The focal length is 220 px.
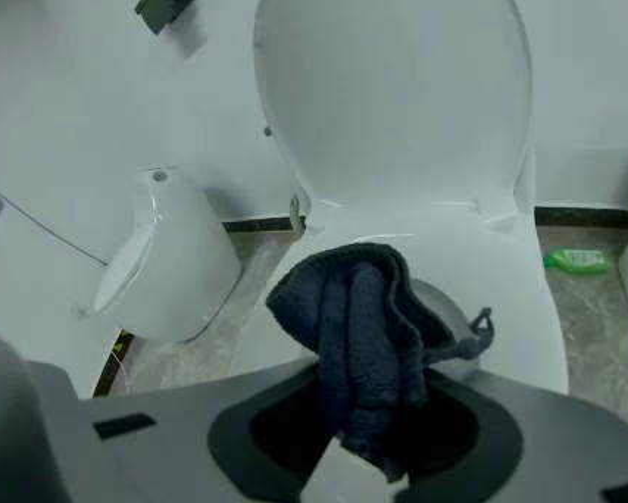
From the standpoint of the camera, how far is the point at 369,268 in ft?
0.32

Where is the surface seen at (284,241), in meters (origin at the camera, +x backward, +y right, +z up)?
(-1.128, -0.148, 0.047)

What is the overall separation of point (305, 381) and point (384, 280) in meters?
0.05

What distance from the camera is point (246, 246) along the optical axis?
126.3 cm

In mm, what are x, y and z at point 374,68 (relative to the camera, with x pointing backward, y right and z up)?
(-216, 63, 224)

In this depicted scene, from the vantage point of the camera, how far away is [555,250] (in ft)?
1.42

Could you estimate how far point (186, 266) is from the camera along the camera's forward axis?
2.782 ft

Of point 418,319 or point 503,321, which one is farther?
point 503,321

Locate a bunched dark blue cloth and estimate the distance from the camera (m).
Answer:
(353, 318), 0.088 m

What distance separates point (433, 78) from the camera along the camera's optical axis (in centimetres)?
18.9

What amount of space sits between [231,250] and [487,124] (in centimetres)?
105.3

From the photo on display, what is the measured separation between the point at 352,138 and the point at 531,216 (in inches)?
11.17

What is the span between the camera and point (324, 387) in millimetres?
81

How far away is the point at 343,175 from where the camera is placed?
0.33 meters

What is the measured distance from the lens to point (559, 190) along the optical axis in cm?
40.4

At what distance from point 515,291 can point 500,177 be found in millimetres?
152

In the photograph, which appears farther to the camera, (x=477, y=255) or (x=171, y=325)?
(x=171, y=325)

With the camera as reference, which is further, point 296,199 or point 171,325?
point 171,325

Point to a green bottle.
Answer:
[580, 262]
